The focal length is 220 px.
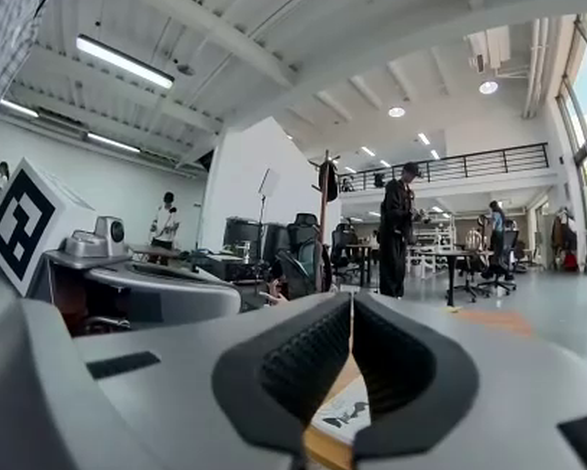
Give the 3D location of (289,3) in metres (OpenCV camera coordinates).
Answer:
(-0.159, -1.745, 1.128)

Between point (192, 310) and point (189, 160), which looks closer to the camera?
point (192, 310)

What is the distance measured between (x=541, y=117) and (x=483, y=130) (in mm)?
1628

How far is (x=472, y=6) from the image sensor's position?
60.8 centimetres

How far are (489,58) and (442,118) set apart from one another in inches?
78.13

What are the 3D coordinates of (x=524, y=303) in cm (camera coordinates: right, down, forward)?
(262.2, 102.2, 171.2)

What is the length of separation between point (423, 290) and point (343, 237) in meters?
1.68

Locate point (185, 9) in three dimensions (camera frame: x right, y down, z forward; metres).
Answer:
(-0.995, -1.647, 1.130)

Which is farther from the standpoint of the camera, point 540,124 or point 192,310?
point 540,124

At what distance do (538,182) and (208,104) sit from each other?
7120 millimetres

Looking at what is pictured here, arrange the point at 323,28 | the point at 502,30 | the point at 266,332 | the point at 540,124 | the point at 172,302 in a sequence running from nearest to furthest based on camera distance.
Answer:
the point at 266,332
the point at 172,302
the point at 323,28
the point at 502,30
the point at 540,124

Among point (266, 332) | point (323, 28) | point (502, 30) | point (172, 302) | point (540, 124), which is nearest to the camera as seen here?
point (266, 332)

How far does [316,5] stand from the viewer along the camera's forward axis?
1134 millimetres

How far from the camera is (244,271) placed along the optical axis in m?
1.92

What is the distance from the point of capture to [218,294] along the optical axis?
16.0 centimetres

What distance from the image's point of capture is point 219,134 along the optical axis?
10.854ft

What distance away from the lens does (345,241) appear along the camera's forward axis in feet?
12.99

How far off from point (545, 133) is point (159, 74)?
7.52 meters

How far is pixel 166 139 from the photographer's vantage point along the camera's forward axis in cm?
407.6

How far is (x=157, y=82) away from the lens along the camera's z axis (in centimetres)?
181.8

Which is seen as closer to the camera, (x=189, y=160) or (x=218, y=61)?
(x=218, y=61)

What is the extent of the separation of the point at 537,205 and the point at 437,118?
357.7 centimetres

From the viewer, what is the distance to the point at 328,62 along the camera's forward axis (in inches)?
63.57
